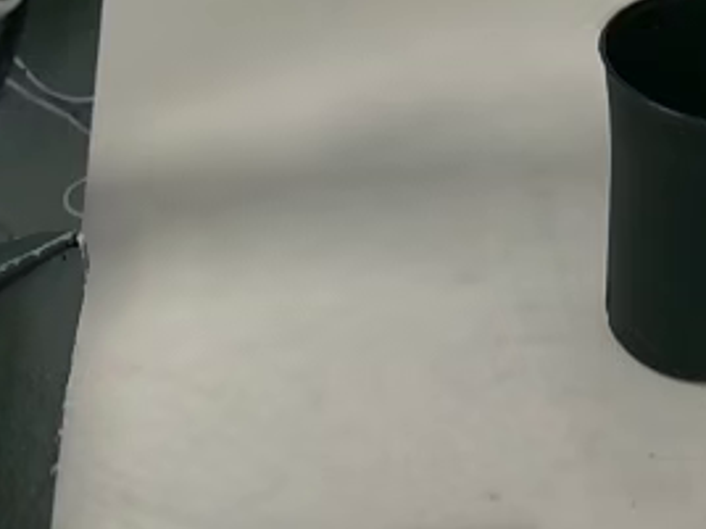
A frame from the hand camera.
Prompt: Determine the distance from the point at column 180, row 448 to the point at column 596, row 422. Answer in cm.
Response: 13.5 centimetres

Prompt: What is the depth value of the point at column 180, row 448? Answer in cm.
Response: 34.8 centimetres

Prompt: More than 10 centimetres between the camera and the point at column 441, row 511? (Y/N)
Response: Y

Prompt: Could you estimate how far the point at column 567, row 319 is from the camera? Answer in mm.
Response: 376 millimetres

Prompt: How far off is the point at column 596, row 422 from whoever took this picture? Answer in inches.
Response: 13.5 inches

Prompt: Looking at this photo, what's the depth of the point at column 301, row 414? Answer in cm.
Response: 35.5 centimetres

